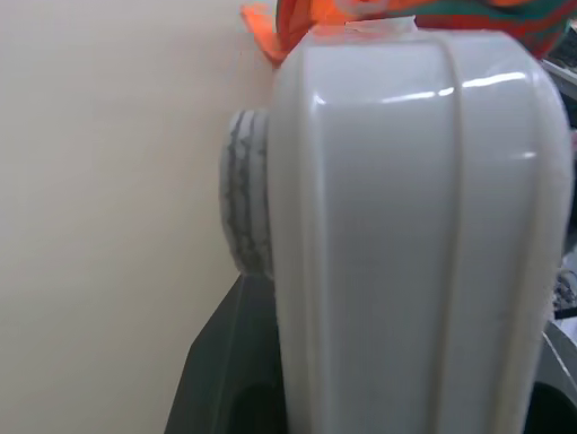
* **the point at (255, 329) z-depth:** 67 millimeters.
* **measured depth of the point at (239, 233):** 61 millimeters.
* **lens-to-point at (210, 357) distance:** 64 millimeters.
